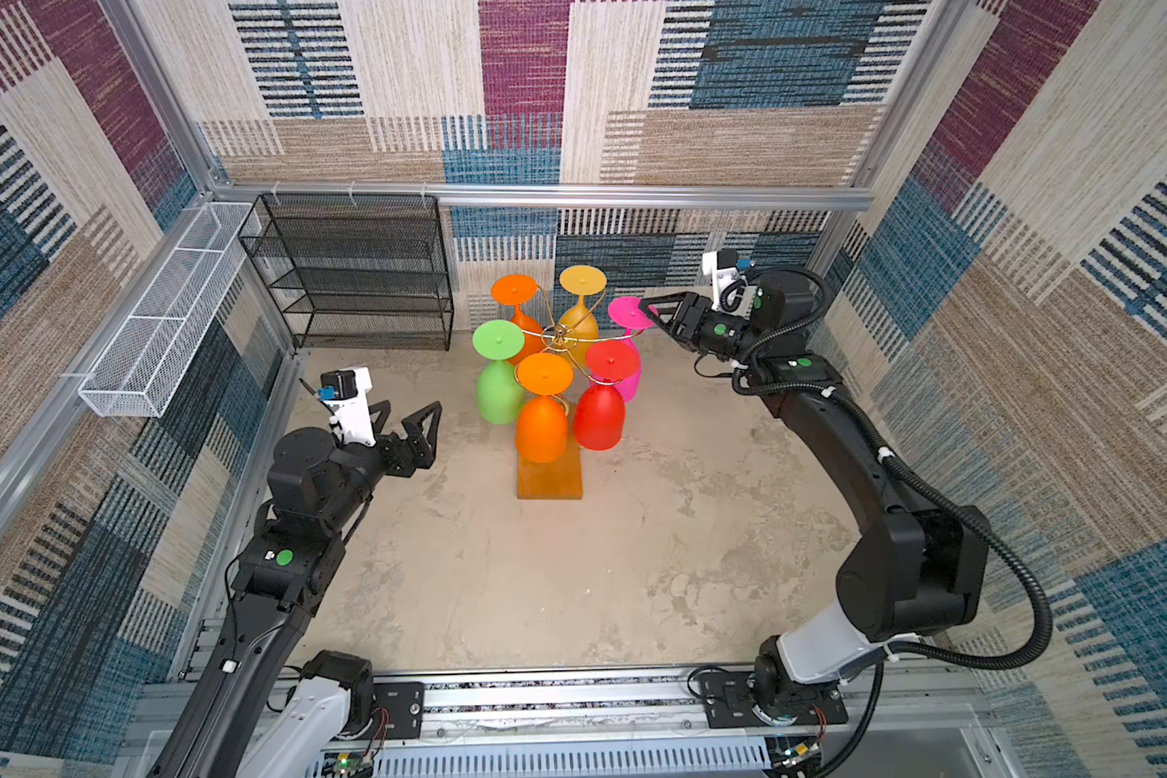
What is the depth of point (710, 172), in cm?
97.4
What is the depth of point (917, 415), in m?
0.871
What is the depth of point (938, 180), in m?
0.812
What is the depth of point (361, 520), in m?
0.628
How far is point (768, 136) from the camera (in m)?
0.917
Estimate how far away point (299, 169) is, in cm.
94.1
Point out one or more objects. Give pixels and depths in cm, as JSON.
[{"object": "yellow wine glass", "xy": [578, 328], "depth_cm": 90.1}, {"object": "red wine glass", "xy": [599, 406], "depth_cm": 77.7}, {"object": "black mesh shelf", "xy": [344, 271], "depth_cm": 112.6}, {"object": "green wine glass", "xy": [498, 341], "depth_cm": 75.2}, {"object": "orange wooden rack base", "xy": [562, 479], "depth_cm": 97.0}, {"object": "gold wire glass rack", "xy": [558, 333], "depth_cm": 77.7}]
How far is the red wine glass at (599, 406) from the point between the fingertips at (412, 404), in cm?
27.6
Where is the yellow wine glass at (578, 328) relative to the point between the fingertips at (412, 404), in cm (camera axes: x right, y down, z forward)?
24.7, -12.4, 20.2
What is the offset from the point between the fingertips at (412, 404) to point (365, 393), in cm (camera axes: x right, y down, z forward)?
-3.4, -1.7, -10.2
